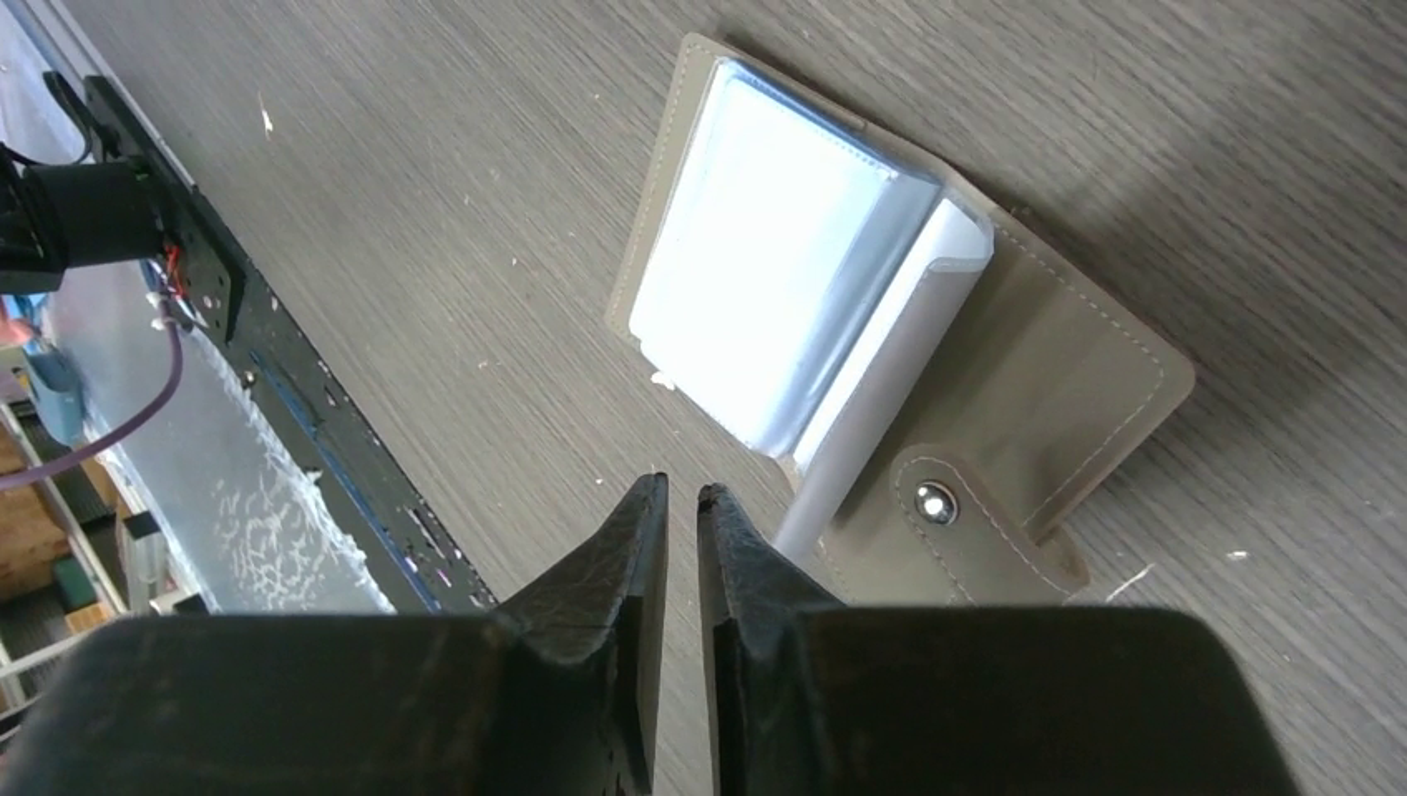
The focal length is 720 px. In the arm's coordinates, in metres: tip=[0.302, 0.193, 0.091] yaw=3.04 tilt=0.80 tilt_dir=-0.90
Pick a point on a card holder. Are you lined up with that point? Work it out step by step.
Card holder: at (1052, 382)
Where the gripper would land if it went straight down: (833, 401)
Gap right in the image ≈ 0.058 m
Gap up in the image ≈ 0.020 m
Image right, in the arm's axes = (cos(yaw), sin(yaw)) = (cos(3.04), sin(3.04)) = (-0.995, 0.101)
Image up, in the arm's axes = (-sin(yaw), cos(yaw)) = (-0.101, -0.995)
Move = gap right × image right + gap up × image up = 0.058 × (-0.995, 0.101) + 0.020 × (-0.101, -0.995) = (-0.060, -0.014) m
New position = tip + move = (0.302, 0.193) + (-0.060, -0.014) = (0.242, 0.179) m
Distance to move = √((-0.060)² + (-0.014)²) = 0.062 m
Lined up (within 0.02 m)? 0.062 ≥ 0.02, so no
